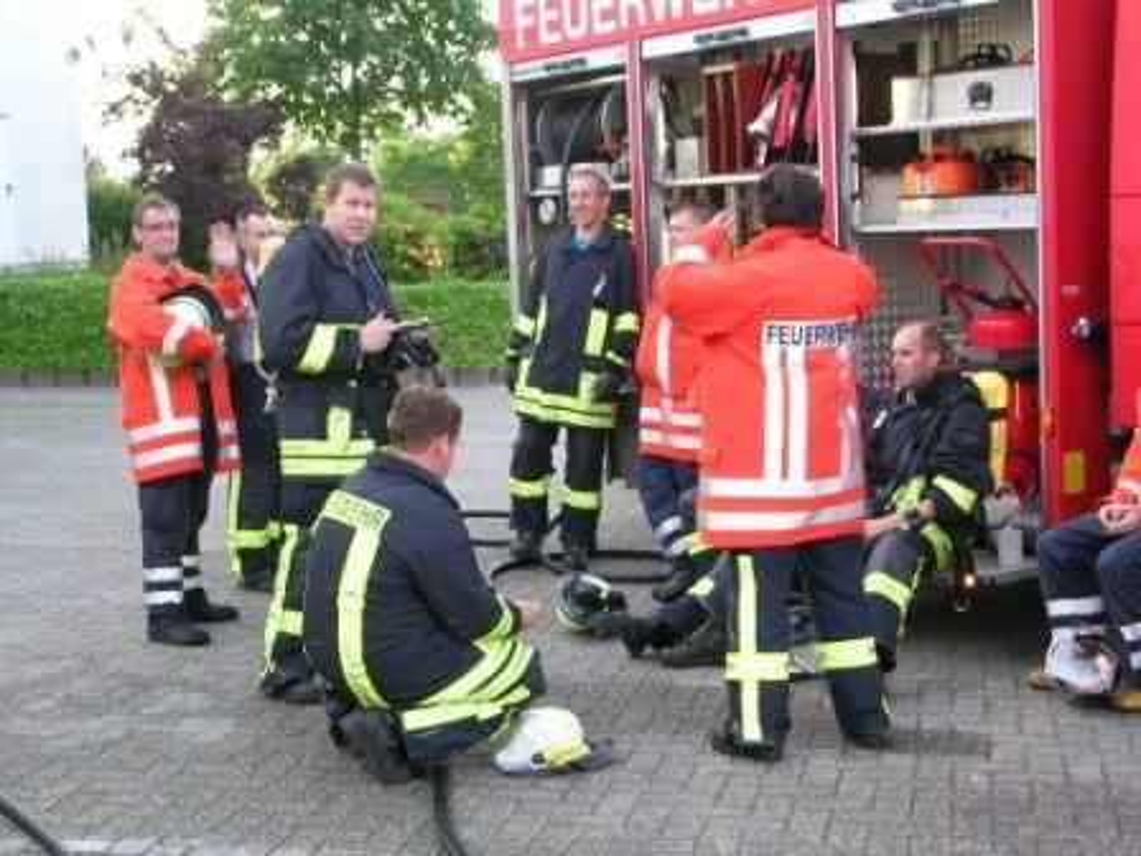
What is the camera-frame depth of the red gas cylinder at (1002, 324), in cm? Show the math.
Edges: (967, 327), (1037, 327)
Actual span across the view ~ 24.3 cm
Span in the image = 1037 - 967 = 70 px
Focal length ~ 1760 px
Distance = focal length * actual span / span in the image = 1760 * 24.3 / 70 = 611.0 cm
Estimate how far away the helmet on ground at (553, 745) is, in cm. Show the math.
Edges: (493, 754), (613, 749)
Actual span across the view ~ 34.8 cm
Span in the image = sqrt((613 - 493)**2 + (754 - 749)**2) = 120 px
Distance = focal length * actual span / span in the image = 1760 * 34.8 / 120 = 510.4 cm
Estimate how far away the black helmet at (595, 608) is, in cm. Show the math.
Edges: (555, 605), (627, 605)
Actual span across the view ~ 27.7 cm
Span in the image = 627 - 555 = 72 px
Distance = focal length * actual span / span in the image = 1760 * 27.7 / 72 = 677.1 cm
